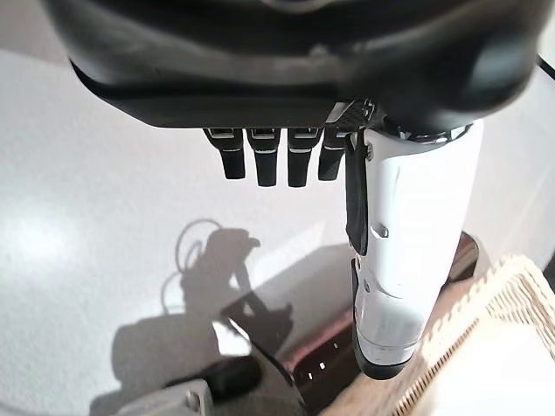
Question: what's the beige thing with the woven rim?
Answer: Looks like a basket

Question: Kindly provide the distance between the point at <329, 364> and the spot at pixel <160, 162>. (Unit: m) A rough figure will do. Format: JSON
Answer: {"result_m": 0.53}

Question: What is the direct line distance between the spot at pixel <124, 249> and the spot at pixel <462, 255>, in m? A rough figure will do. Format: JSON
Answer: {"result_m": 0.55}

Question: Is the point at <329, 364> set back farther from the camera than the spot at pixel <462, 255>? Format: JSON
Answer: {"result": false}

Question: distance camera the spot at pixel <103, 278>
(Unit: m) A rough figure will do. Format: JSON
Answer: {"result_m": 0.52}

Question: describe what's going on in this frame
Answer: A black and white robot hand hangs into view from the top, over a plain pale surface. Shadows fall across the surface, and part of a woven item shows at the lower right. Some dark and white parts are also visible along the bottom edge.

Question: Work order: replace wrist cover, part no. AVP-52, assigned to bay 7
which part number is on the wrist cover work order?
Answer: The part number is AVP-52.

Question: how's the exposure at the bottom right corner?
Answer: Very bright, nearly blown out

